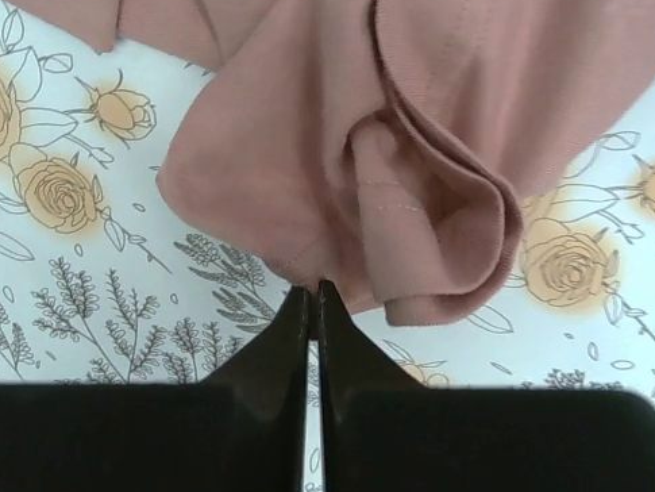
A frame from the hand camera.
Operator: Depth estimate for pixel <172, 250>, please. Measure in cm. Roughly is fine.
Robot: 18 cm
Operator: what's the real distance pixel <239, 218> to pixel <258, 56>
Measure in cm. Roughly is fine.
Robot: 4 cm
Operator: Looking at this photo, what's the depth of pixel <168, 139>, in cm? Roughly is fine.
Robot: 17 cm
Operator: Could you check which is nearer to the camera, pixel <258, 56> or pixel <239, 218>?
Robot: Pixel <258, 56>
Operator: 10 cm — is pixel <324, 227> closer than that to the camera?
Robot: No
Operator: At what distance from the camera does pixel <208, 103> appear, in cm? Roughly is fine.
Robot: 13 cm
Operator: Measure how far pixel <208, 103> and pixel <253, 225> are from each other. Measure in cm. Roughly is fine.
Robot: 4 cm
